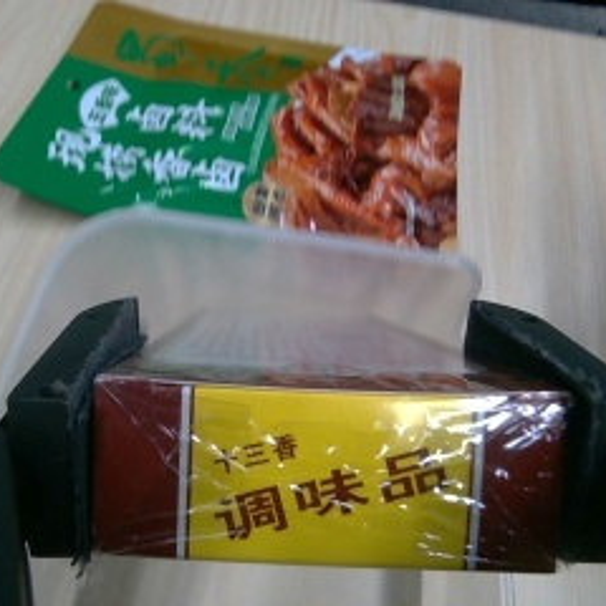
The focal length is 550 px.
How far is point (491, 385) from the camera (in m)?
0.077
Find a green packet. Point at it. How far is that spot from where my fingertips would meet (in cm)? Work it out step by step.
Where the fingertips would meet: at (301, 339), depth ≈ 11.4 cm
Green packet: at (263, 130), depth ≈ 29.3 cm
Ahead = object depth - fingertip depth = 29.3 - 11.4 = 17.9 cm
Right of the fingertips ≈ -0.5 cm
Down from the fingertips ≈ -10.0 cm
Distance = √(ahead² + right² + down²) = √(17.9² + (-0.5)² + (-10.0)²) = 20.5 cm
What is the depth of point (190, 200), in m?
0.268
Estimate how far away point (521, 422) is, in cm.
7.1
